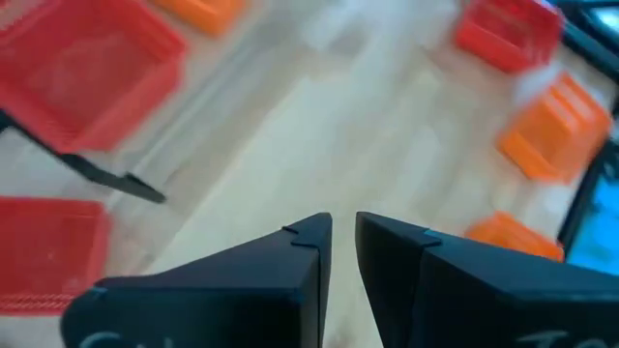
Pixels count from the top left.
The surface at (68, 277) lies at roughly 0.344 meters from the camera.
The distance from the camera to the surface at (95, 274) is 0.334 meters.
In this image, the depth of the surface at (258, 246) is roughly 0.068 meters.
The photo places the surface at (517, 18) at a depth of 0.551 meters.
The depth at the surface at (326, 130) is 0.459 meters.
